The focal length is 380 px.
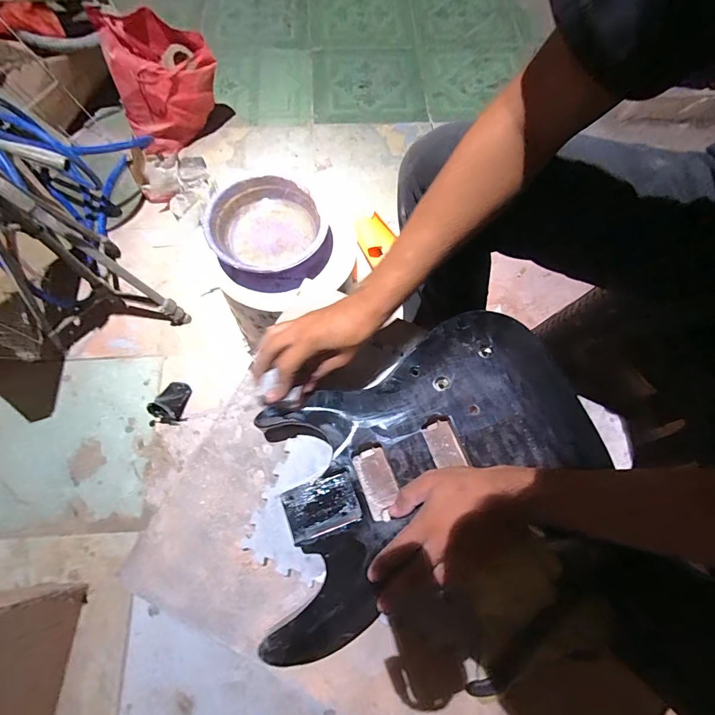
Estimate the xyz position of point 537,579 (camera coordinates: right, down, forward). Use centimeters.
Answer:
(18.1, 22.4, 38.5)

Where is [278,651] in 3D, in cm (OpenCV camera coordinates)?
(-7.8, 28.8, 37.5)

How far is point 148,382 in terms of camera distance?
0.938 meters

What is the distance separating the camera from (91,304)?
36.88 inches

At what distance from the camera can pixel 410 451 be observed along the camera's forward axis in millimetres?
436

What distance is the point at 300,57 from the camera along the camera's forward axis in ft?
4.480

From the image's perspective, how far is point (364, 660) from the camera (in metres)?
0.414

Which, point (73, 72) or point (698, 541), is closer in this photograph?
point (698, 541)

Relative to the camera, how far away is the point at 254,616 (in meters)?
0.424

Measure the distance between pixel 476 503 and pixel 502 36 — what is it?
5.532 ft

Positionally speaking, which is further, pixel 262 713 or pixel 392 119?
pixel 392 119

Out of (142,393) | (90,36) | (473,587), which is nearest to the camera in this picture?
(473,587)

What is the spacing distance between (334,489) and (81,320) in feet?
2.866

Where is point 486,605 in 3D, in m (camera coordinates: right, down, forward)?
(0.133, 0.255, 0.395)

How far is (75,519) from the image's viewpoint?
82.5cm

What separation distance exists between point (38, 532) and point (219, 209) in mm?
781

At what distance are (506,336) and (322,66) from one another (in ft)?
4.385

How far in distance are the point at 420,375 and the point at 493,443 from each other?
0.115 meters

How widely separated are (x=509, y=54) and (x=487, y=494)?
5.181 ft

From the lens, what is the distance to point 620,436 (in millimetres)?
500

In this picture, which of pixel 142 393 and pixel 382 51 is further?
pixel 382 51

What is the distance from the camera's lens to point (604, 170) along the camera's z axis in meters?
0.435

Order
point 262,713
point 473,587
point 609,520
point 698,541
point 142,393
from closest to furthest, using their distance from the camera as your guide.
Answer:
point 698,541
point 609,520
point 473,587
point 262,713
point 142,393
